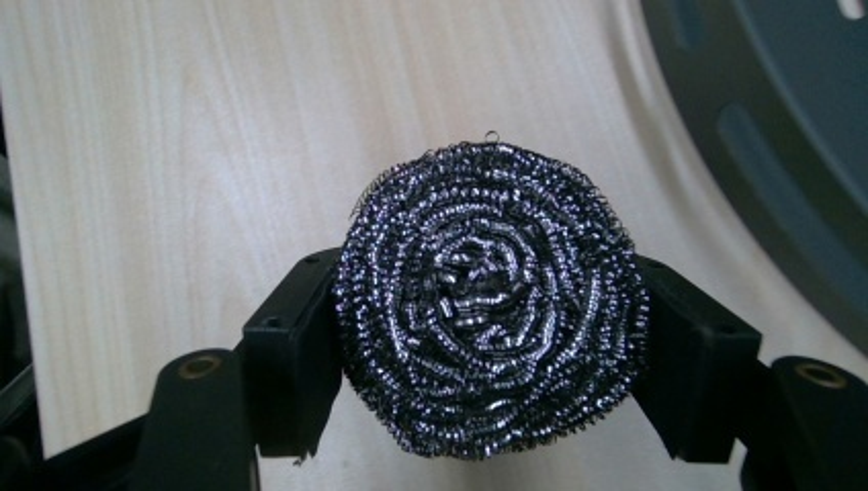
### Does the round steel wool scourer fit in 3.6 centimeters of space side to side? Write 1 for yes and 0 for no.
0

